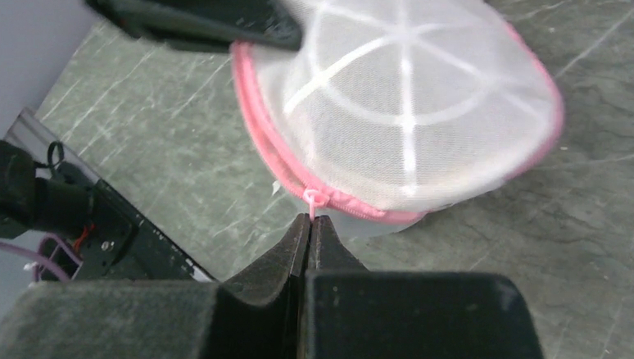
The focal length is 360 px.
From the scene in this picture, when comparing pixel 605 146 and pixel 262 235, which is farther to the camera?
pixel 262 235

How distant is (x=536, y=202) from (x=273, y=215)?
230 millimetres

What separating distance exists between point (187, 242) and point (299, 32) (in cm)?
29.7

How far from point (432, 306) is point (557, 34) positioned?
0.35m

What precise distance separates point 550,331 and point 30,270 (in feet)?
1.96

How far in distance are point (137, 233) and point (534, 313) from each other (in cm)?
40.9

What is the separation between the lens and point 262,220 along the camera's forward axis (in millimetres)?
359

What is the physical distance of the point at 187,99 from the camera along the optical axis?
45.8 centimetres

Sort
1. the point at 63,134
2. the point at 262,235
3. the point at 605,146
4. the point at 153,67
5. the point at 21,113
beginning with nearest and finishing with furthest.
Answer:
the point at 605,146, the point at 262,235, the point at 153,67, the point at 63,134, the point at 21,113

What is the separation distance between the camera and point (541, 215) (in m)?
0.26

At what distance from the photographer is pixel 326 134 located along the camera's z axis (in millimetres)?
151

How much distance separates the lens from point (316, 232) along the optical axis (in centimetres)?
11.9

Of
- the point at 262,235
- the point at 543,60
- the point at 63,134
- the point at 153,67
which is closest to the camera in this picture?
the point at 543,60

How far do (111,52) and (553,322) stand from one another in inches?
25.89

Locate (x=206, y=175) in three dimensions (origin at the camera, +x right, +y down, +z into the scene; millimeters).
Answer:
(-125, -4, 407)

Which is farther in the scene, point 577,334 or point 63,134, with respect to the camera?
point 63,134

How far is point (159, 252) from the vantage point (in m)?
0.40

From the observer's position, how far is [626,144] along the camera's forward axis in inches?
9.77

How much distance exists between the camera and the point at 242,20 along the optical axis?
16.7 cm

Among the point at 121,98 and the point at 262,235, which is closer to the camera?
the point at 262,235

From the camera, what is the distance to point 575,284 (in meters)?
0.24

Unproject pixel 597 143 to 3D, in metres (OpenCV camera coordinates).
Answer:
(0.210, -0.027, 0.256)

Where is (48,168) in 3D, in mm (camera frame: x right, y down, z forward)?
(-384, -16, 516)
